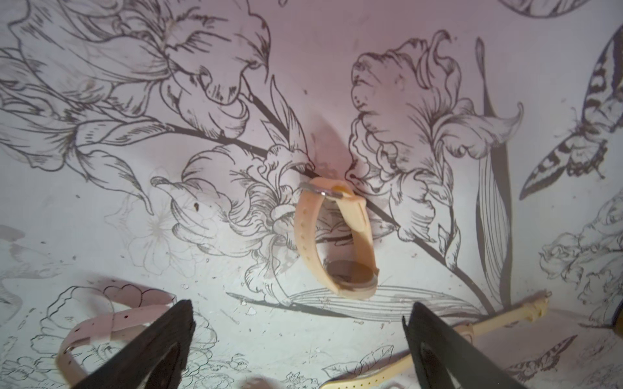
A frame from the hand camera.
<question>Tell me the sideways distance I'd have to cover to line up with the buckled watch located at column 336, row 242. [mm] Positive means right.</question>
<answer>23</answer>
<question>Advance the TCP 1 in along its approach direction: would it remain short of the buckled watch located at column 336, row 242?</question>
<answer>Yes.</answer>
